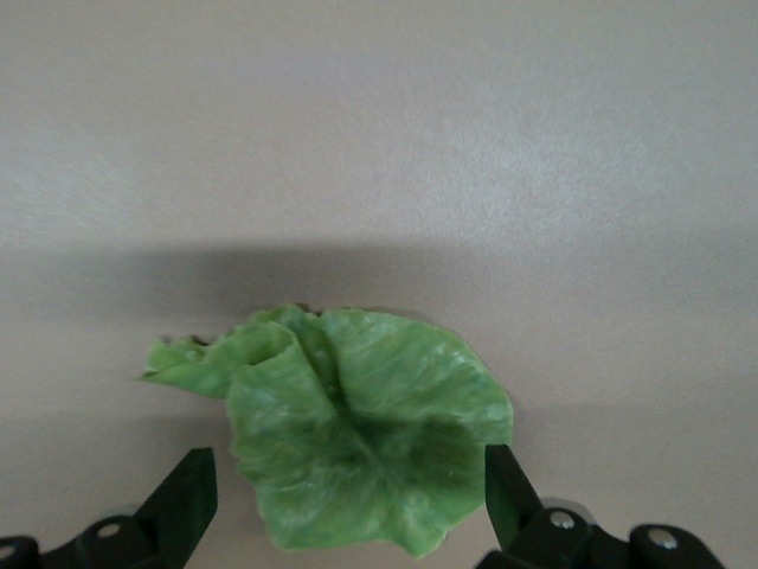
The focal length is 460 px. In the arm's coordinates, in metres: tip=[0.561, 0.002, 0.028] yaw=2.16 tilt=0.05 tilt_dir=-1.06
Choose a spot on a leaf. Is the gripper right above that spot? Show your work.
Leaf: pixel (355, 449)
Where the gripper would land: (358, 423)
Offset right in the picture ≈ -0.001 m
Offset up in the picture ≈ -0.011 m
Picture right, in the arm's axes = (cos(yaw), sin(yaw)) = (cos(2.16), sin(2.16)) = (-0.556, 0.831)
Picture up, in the arm's axes = (-sin(yaw), cos(yaw)) = (-0.831, -0.556)
Move = offset right × picture right + offset up × picture up = -0.001 × (-0.556, 0.831) + (-0.011) × (-0.831, -0.556) = (0.010, 0.005) m
Goal = tip + move = (0.561, 0.002) + (0.010, 0.005) = (0.571, 0.007) m
Distance to move = √(0.010² + 0.005²) = 0.011 m
Lined up (within 0.02 m)? 0.011 < 0.02, so yes
